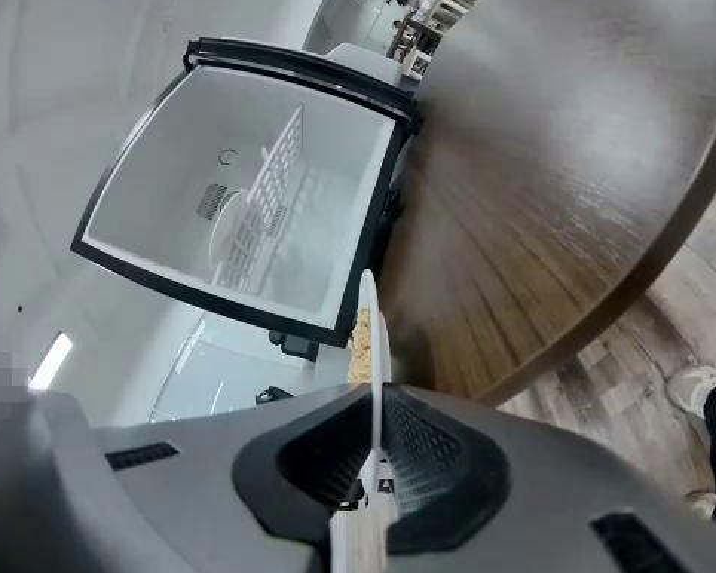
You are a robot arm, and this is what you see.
Question: Tell me the distance from the viewpoint to point column 419, row 215.
Answer: 24.5 centimeters

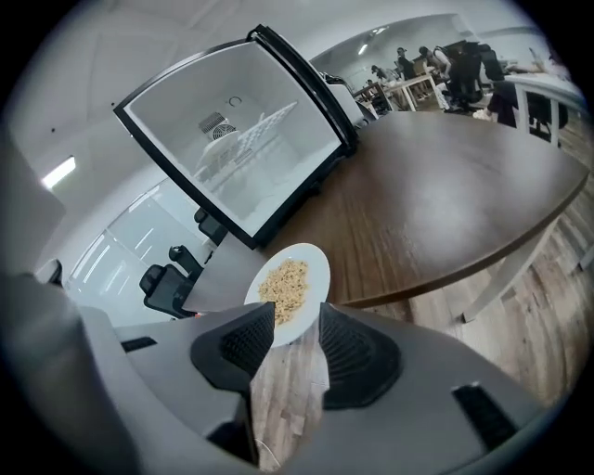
Question: Tell me the distance from the viewpoint to the black fridge at column 231, row 140.
Answer: 26.7 centimeters

